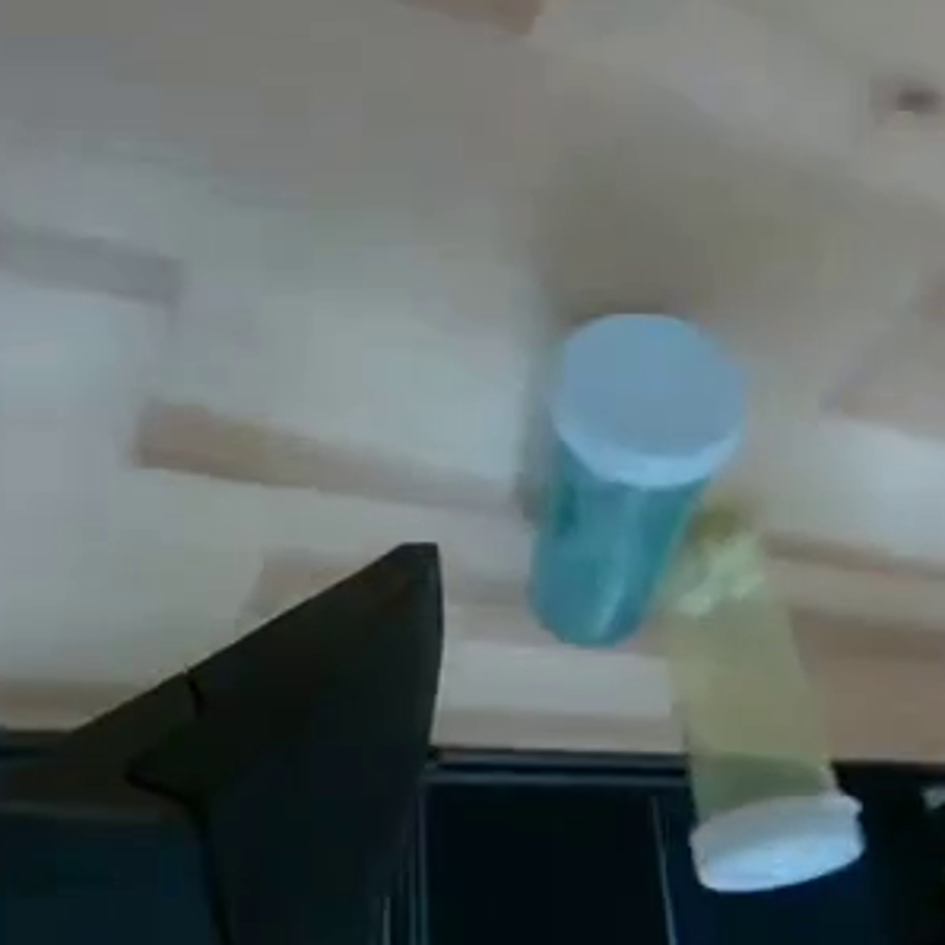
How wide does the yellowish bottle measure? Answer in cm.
2.3
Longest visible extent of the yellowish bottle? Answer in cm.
6.4
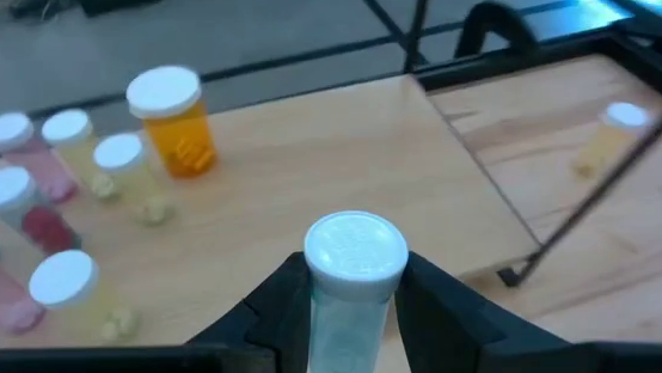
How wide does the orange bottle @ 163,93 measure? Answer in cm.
4.0
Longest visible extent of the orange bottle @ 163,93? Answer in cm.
7.5
